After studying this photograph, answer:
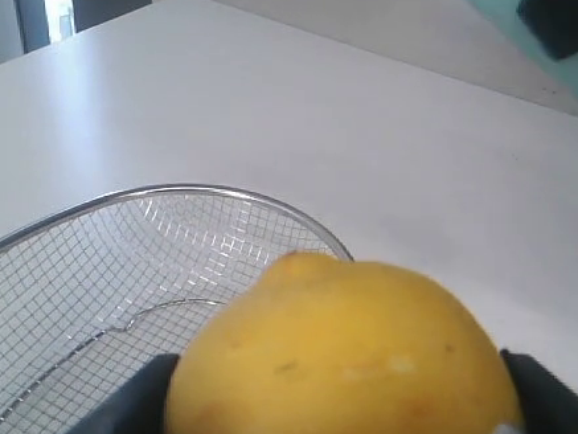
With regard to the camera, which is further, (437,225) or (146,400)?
(437,225)

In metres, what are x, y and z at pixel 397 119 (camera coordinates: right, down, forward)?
(0.104, -0.093, 0.618)

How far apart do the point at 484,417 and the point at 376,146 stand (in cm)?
49.9

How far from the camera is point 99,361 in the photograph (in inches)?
14.22

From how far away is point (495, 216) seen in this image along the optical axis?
0.502 m

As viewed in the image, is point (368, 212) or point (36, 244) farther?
point (368, 212)

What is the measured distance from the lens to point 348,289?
99 mm

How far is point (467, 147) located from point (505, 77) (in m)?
0.179

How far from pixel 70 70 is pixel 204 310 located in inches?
14.27

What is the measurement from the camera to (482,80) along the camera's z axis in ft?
2.327

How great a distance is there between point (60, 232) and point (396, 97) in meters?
0.394

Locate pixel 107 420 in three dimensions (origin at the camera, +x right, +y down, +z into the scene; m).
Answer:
(-0.025, 0.028, 0.092)

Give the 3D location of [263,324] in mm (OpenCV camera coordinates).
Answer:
(-4, 16, 96)

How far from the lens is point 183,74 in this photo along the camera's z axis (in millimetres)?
659

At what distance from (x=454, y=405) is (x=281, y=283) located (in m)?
0.034

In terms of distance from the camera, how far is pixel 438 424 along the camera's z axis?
0.084 m

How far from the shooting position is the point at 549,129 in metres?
0.622

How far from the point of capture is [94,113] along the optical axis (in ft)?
1.920

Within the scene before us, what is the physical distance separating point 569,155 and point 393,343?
55.5cm

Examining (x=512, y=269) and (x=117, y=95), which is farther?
(x=117, y=95)

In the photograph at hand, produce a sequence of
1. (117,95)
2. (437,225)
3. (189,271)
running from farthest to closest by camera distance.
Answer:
(117,95) > (437,225) > (189,271)

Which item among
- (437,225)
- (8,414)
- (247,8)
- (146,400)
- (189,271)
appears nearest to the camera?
(146,400)

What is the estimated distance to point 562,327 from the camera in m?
0.410
